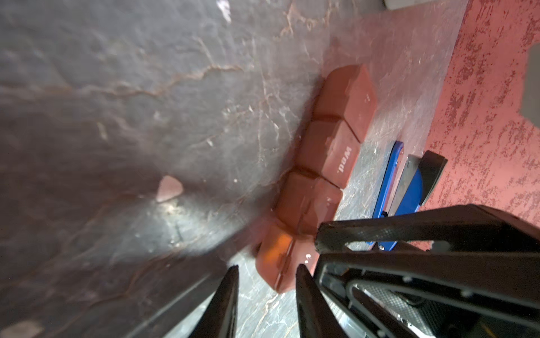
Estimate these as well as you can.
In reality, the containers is 1.4 inches wide.
